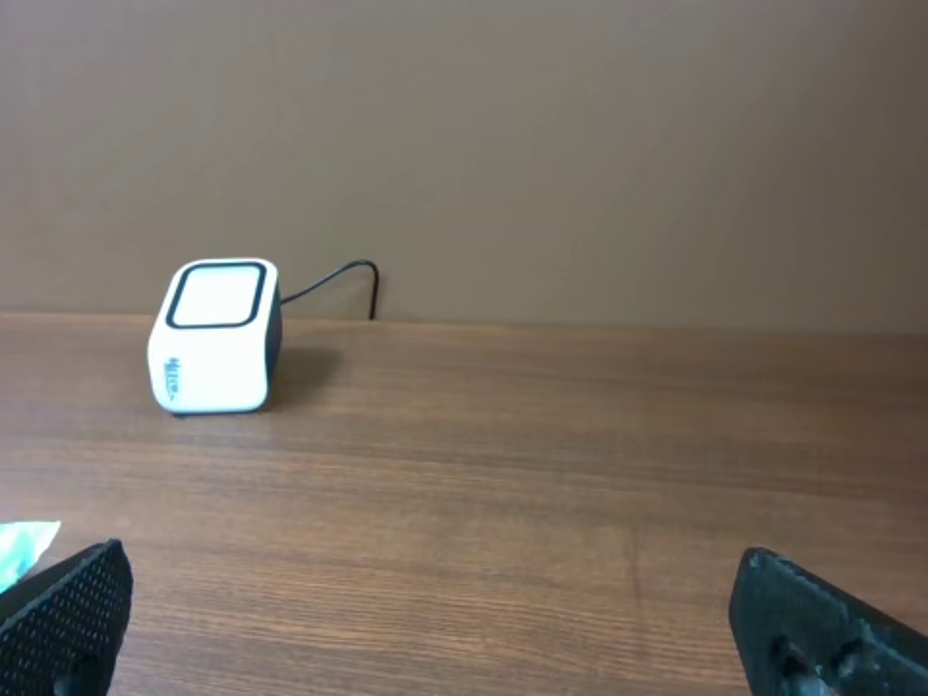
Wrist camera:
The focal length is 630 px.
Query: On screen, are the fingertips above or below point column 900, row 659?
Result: The fingertips appear above point column 900, row 659 in the image.
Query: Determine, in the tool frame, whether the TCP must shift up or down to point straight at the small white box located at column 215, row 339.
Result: Go down.
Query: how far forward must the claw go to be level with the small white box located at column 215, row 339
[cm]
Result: 35.7 centimeters from the fingertips.
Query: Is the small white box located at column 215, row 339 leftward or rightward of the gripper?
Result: Pretty sure it's left.
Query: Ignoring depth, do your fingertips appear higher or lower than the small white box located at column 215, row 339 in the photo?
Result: The fingertips are lower in the photo.
